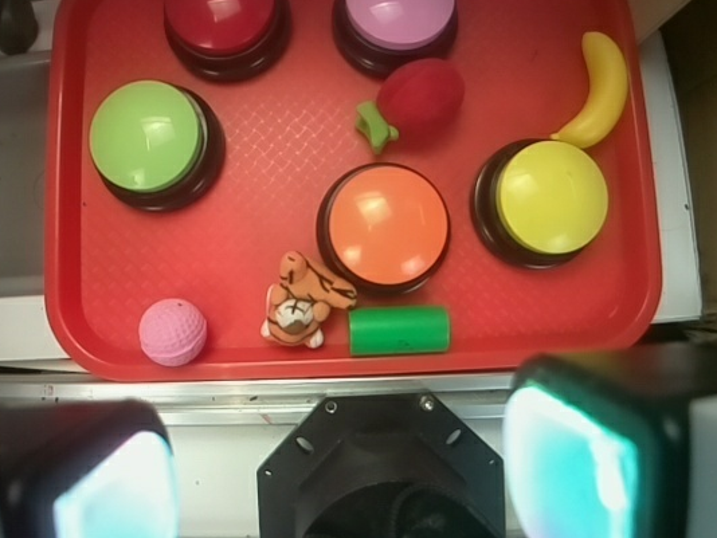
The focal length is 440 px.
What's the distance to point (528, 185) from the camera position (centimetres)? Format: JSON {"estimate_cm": 27.7}
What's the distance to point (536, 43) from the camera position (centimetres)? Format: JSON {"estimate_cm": 32.2}
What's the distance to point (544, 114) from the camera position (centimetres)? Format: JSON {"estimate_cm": 31.8}
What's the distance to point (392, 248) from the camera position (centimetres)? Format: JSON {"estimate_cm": 26.7}
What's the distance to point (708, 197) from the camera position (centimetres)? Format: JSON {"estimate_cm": 31.9}
